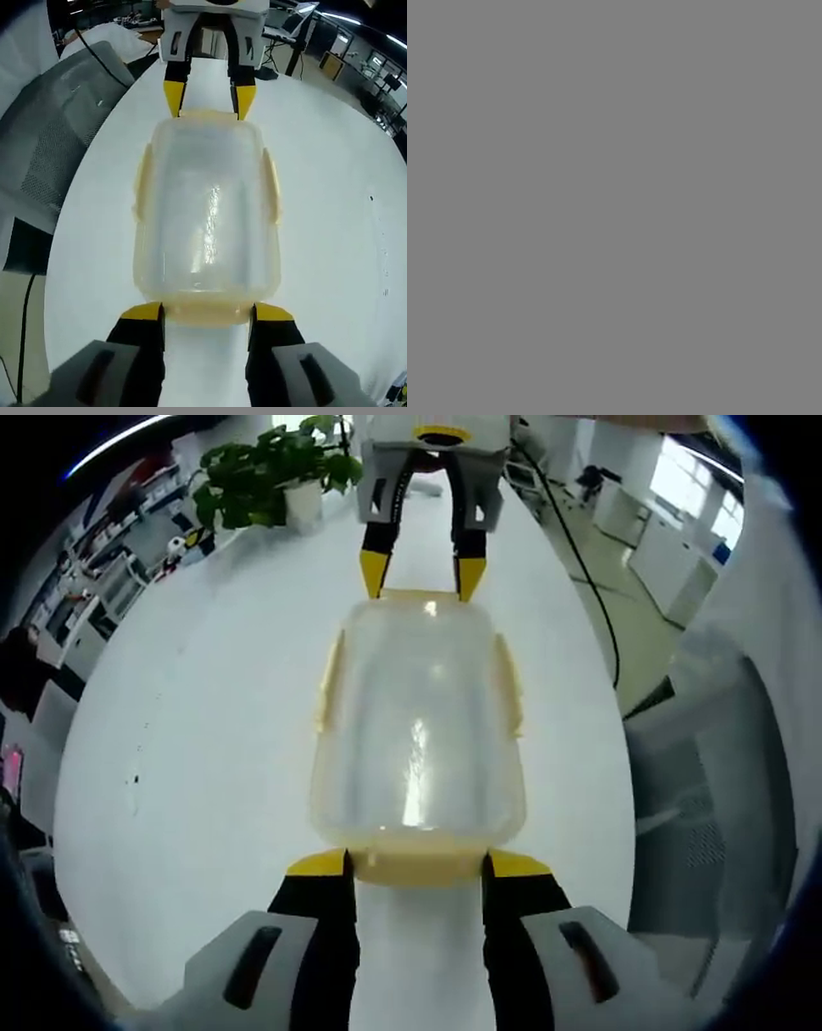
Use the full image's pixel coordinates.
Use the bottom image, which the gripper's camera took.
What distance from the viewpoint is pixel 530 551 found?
1.245 feet

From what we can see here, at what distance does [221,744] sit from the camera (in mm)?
233

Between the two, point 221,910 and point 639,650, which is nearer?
point 221,910

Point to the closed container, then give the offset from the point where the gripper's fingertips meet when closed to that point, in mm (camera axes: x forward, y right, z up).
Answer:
(418, 736), offset (79, 3, 41)

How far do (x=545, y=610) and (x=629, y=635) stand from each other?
5.752 feet

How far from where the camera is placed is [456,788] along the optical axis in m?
0.188

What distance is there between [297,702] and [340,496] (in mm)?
686

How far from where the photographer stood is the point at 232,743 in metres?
0.234

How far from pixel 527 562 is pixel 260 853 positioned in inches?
20.34

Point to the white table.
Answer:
(193, 736)

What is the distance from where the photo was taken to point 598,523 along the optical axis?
209.7cm

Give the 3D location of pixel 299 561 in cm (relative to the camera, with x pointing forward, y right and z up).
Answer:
(37.3, -20.0, 27.6)

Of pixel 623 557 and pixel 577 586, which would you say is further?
pixel 623 557

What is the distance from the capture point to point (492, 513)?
141mm

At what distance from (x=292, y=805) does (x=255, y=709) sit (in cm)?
11.4

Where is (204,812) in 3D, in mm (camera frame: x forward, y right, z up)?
(201, -216, -89)

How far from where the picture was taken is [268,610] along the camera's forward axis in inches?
12.51

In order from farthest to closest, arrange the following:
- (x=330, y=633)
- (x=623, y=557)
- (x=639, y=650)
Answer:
(x=623, y=557) > (x=639, y=650) > (x=330, y=633)

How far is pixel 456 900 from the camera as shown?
17.7 cm
